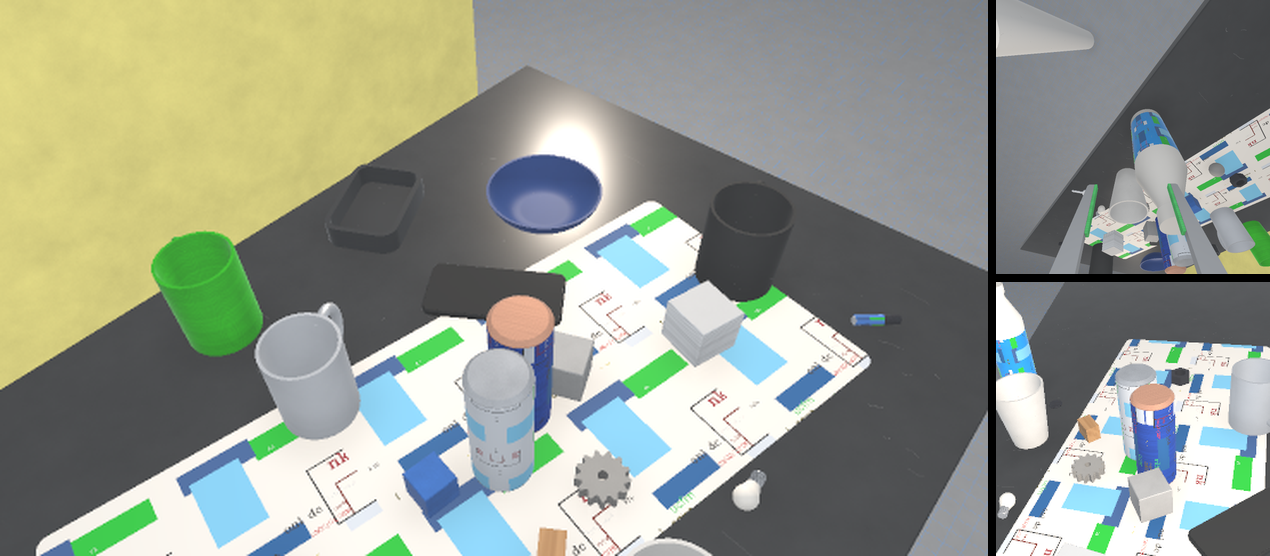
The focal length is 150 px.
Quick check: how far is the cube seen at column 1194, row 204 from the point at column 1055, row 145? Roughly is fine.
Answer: roughly 44 in
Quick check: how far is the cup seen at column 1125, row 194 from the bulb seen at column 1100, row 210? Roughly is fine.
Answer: roughly 7 in
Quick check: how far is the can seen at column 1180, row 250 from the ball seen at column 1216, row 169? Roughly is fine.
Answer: roughly 8 in
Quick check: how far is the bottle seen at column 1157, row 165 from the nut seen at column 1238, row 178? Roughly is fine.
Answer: roughly 13 in
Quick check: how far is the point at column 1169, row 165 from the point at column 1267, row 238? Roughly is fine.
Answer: roughly 22 in
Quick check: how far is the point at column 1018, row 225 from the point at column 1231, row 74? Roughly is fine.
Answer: roughly 96 in
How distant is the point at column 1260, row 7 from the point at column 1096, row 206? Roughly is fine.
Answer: roughly 21 in
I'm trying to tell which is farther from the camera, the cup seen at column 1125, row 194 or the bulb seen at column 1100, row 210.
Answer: the bulb
